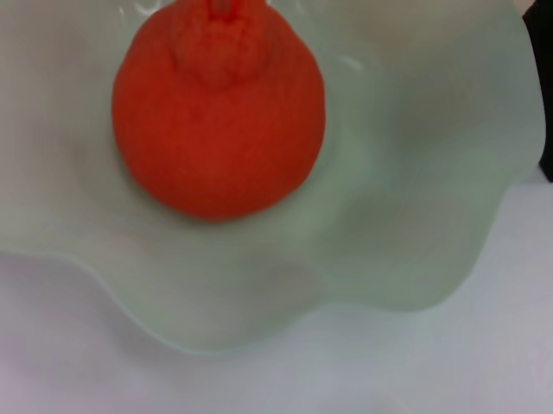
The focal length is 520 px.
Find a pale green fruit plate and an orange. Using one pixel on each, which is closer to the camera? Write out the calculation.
Pale green fruit plate: pixel (415, 233), depth ≈ 19.0 cm
Orange: pixel (217, 112), depth ≈ 16.9 cm
Compare the depths: 16.9 < 19.0
Answer: orange
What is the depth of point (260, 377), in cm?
19.6
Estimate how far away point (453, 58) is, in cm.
22.1
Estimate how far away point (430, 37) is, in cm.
22.9
